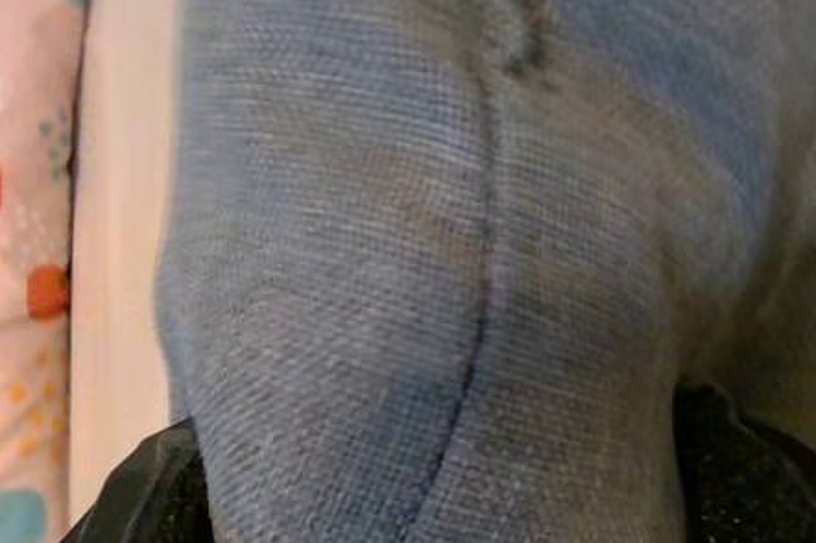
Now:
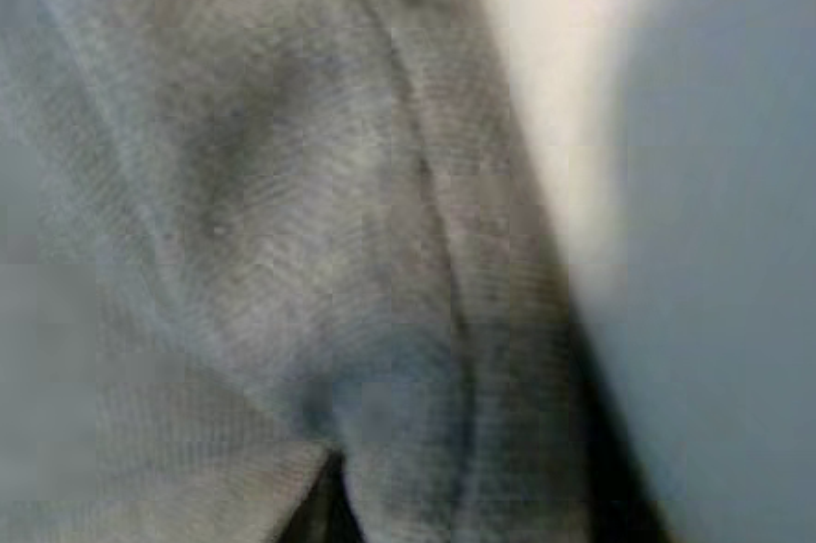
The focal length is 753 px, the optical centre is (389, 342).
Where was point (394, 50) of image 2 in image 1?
moved
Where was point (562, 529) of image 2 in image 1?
moved
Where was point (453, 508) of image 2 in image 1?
moved
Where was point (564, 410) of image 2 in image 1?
moved
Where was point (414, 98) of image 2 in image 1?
moved
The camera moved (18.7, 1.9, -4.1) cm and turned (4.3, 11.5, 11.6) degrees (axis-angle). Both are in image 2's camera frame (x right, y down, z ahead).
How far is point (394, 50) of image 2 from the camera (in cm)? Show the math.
Same point in image 1: it moved, so can't triangulate
Depth ≈ 6.5 cm
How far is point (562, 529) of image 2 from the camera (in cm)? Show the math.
Same point in image 1: it moved, so can't triangulate
Depth ≈ 6.2 cm
